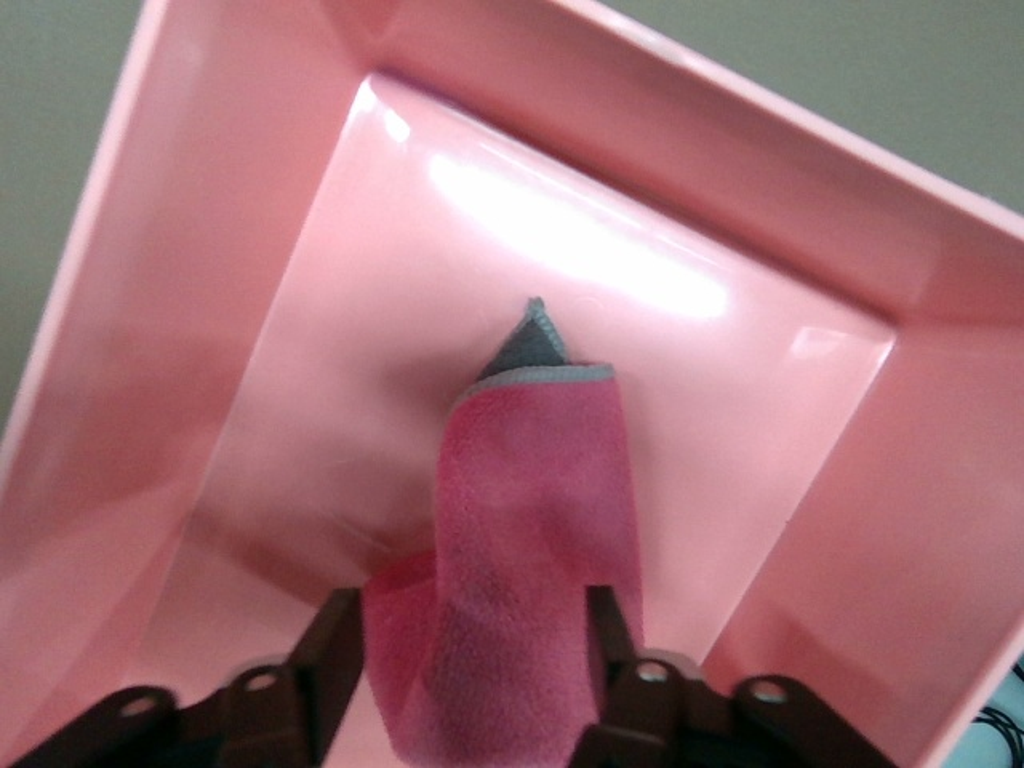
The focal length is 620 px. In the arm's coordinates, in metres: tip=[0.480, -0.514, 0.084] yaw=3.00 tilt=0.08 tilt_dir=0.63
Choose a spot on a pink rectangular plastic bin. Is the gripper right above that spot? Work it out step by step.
Pink rectangular plastic bin: pixel (336, 192)
Spot straight below the gripper: (478, 594)
Offset right in the picture ≈ -0.055 m
Offset up in the picture ≈ 0.119 m
Picture right, in the arm's axes = (cos(yaw), sin(yaw)) = (cos(3.00), sin(3.00)) = (-0.990, 0.141)
Picture up, in the arm's axes = (-sin(yaw), cos(yaw)) = (-0.141, -0.990)
Move = offset right × picture right + offset up × picture up = -0.055 × (-0.990, 0.141) + 0.119 × (-0.141, -0.990) = (0.038, -0.126) m
New position = tip + move = (0.480, -0.514) + (0.038, -0.126) = (0.518, -0.640) m
Length of the move = √(0.038² + (-0.126)²) = 0.132 m
Lined up (within 0.02 m)? 0.132 ≥ 0.02, so no
